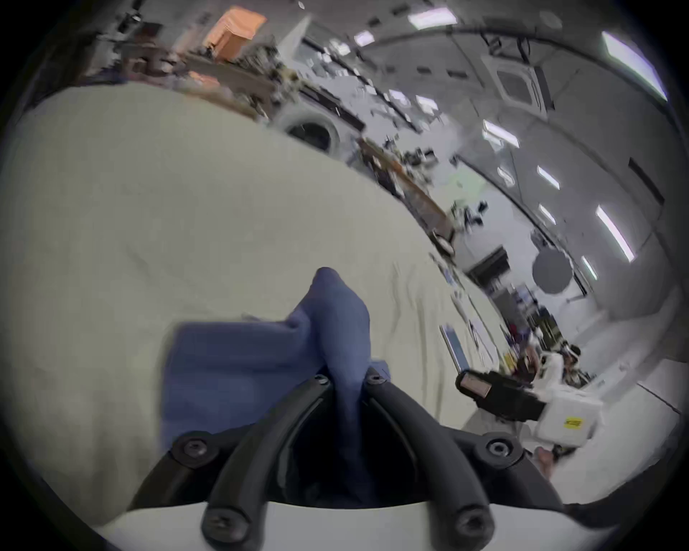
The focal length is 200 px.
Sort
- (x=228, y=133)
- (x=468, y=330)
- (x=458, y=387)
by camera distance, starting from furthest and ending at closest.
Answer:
1. (x=468, y=330)
2. (x=228, y=133)
3. (x=458, y=387)

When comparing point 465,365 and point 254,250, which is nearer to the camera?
point 254,250

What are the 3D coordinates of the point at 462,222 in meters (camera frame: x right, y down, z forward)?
(2.373, -1.079, 3.627)

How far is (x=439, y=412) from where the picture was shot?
0.288 metres

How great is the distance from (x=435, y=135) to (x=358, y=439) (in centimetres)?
750.8

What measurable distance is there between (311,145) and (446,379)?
5.077ft

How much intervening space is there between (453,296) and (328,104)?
134.7 cm

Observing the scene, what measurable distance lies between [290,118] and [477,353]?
1585 mm

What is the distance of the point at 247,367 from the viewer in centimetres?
14.5

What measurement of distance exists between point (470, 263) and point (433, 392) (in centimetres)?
520.4

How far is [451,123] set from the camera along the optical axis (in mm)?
4774

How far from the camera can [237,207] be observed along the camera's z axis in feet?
0.916

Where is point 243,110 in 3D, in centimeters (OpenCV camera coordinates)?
(-79.0, -129.6, 112.4)

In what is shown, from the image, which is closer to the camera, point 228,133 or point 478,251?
point 228,133

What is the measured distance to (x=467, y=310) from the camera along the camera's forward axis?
0.721 meters

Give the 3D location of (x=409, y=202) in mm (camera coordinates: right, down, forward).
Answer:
(1644, -1881, 4817)

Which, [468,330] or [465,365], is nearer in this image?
[465,365]

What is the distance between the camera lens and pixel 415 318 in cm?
42.4

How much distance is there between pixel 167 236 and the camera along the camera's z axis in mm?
170

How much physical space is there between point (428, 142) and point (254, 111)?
6.236 m

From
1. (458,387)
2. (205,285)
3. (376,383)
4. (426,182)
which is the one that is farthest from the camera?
(426,182)

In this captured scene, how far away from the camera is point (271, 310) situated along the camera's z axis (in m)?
0.218

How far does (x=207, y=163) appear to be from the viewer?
0.290 meters
